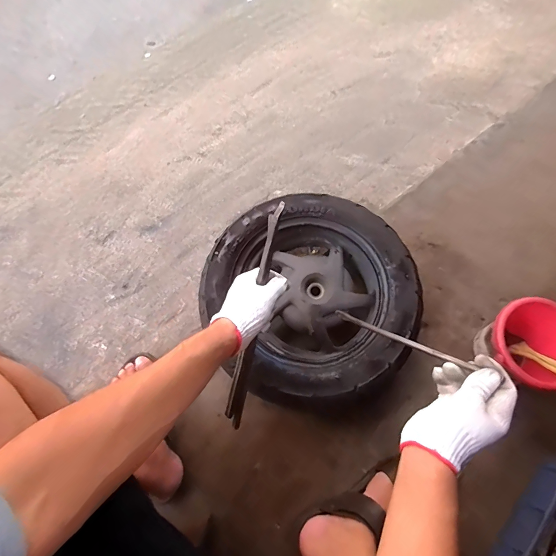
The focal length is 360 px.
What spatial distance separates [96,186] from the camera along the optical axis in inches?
39.28

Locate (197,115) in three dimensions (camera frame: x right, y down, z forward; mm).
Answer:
(-239, -486, 1076)

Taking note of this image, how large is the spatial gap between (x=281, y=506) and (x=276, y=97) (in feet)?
3.415

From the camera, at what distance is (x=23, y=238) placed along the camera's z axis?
3.039 feet

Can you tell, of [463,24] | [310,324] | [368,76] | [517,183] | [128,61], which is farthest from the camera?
[128,61]

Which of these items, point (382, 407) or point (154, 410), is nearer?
point (154, 410)

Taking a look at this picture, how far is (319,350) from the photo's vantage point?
2.203ft

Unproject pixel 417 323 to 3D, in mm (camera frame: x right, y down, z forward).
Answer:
(244, 80, 629)

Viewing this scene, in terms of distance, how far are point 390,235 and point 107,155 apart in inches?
33.45

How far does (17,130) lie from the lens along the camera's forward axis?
1196 millimetres

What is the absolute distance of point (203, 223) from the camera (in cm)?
89.1

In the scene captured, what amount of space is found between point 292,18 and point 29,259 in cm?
124.6

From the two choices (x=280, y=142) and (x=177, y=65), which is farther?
(x=177, y=65)

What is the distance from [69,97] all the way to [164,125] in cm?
51.6

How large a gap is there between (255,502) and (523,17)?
1607mm

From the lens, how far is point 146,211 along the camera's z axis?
0.925 meters

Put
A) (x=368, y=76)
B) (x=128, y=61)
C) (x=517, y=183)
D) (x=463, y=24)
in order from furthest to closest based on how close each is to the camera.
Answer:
(x=128, y=61)
(x=463, y=24)
(x=368, y=76)
(x=517, y=183)

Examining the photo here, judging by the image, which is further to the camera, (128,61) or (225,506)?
(128,61)

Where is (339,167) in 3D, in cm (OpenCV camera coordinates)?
(15.9, -28.6, 93.3)

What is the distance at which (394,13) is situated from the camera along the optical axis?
49.92 inches

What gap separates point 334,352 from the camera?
66.4 cm

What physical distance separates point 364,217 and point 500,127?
570 millimetres

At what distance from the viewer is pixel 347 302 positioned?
681mm
